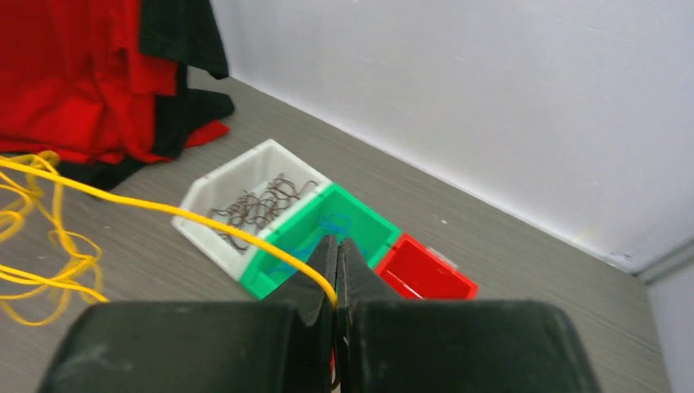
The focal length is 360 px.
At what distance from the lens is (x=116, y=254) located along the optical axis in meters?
0.440

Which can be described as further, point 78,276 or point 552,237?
point 552,237

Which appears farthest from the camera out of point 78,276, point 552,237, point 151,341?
point 552,237

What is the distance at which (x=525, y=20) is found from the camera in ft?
1.684

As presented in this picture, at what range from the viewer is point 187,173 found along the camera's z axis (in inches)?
21.73

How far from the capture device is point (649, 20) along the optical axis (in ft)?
1.513

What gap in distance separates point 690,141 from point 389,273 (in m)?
0.493

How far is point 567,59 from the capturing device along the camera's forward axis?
0.522 metres

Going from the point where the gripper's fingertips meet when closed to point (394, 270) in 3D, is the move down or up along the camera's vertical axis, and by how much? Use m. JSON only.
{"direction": "down", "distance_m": 0.084}

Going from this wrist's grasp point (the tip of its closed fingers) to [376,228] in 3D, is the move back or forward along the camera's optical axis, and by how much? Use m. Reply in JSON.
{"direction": "forward", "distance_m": 0.340}

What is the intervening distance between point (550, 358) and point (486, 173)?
71.0 cm

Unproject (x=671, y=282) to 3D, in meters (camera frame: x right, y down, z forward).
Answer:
(0.587, 0.145, 0.626)

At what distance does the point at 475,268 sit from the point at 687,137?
36.7 cm

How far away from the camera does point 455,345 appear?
3.1 cm

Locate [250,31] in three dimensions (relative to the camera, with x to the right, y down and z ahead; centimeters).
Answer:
(-18.2, -33.3, 69.3)

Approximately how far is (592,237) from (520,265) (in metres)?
0.199

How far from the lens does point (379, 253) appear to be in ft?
1.468

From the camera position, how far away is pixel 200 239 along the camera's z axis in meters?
0.444

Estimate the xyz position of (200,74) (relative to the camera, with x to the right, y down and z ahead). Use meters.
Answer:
(-0.295, -0.261, 0.729)

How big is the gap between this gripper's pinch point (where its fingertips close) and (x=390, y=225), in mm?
339

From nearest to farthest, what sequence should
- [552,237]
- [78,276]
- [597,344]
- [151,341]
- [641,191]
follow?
[151,341], [78,276], [597,344], [641,191], [552,237]

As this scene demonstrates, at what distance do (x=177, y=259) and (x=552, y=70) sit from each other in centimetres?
60.8

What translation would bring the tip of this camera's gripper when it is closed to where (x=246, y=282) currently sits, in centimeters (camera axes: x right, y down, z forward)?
(-11.1, 7.9, 27.1)

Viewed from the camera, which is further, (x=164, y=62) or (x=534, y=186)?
(x=534, y=186)

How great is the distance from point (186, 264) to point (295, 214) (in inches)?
6.09

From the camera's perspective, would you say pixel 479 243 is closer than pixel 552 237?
Yes

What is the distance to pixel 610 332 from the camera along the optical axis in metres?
0.561
